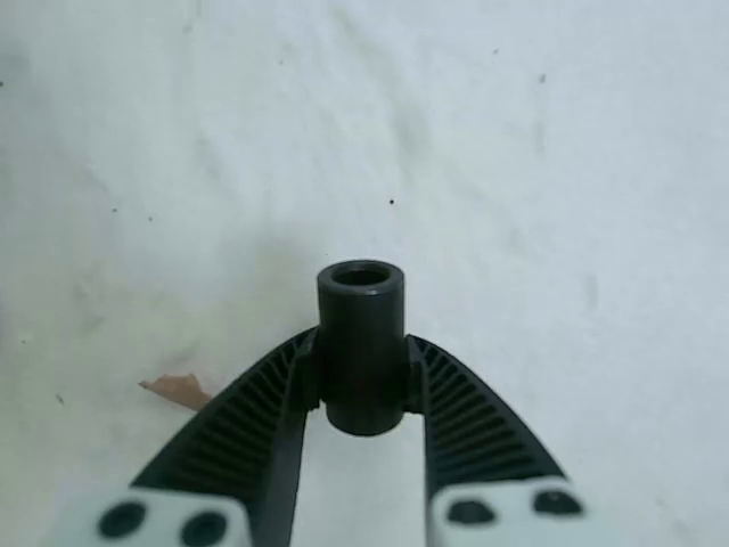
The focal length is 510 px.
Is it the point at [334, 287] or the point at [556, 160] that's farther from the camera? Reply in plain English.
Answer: The point at [556, 160].
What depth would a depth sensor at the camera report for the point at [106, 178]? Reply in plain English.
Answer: About 0.147 m from the camera.
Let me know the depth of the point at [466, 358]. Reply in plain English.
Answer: Estimated at 0.158 m.
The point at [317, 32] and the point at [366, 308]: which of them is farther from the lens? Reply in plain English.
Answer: The point at [317, 32] sits farther back.
